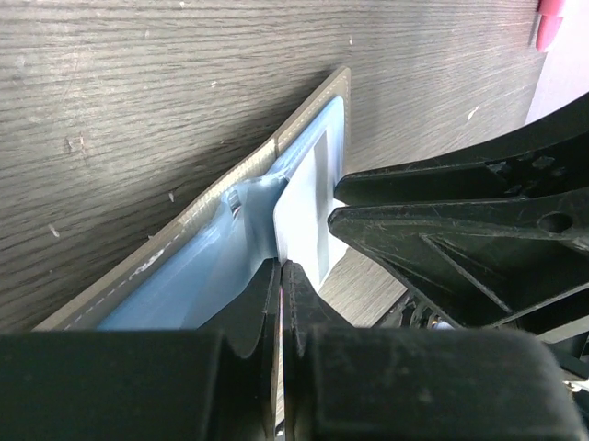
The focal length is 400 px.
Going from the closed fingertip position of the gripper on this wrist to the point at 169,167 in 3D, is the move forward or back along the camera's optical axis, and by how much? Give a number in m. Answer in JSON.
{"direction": "back", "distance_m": 0.031}

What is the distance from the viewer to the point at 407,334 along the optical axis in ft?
0.11

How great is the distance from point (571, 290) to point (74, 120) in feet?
0.54

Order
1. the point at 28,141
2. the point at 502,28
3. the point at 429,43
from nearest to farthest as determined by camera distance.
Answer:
the point at 28,141, the point at 429,43, the point at 502,28

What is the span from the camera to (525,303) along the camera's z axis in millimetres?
154

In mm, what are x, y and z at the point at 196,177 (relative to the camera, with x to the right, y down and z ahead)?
(-32, -14, 127)

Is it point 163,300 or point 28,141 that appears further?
point 163,300

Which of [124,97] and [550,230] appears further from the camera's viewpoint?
[550,230]

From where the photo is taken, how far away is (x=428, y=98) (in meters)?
0.26

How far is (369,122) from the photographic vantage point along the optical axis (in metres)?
0.21

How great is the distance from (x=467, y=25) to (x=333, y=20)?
0.16 m

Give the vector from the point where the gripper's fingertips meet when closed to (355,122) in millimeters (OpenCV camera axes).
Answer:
(36, -67, 46)

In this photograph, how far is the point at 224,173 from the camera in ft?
0.45

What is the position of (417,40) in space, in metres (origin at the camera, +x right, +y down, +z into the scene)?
(0.067, -0.099, 0.219)

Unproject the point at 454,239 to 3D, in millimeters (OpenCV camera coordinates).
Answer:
(61, 7, 153)

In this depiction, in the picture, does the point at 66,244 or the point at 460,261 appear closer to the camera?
the point at 66,244

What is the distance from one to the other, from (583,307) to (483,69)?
0.24 metres

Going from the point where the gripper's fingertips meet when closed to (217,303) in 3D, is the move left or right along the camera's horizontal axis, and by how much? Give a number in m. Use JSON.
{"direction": "left", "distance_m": 0.020}

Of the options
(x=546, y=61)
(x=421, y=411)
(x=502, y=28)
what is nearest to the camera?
(x=421, y=411)

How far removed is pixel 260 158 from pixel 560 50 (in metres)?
0.59

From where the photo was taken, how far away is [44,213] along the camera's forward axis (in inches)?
3.69

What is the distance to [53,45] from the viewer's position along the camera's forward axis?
0.08 meters

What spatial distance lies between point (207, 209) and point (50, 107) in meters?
0.05

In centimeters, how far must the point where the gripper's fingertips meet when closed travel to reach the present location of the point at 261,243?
1.3

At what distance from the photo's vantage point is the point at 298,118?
14.6cm

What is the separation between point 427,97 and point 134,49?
205mm

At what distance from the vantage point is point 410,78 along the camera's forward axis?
229 millimetres
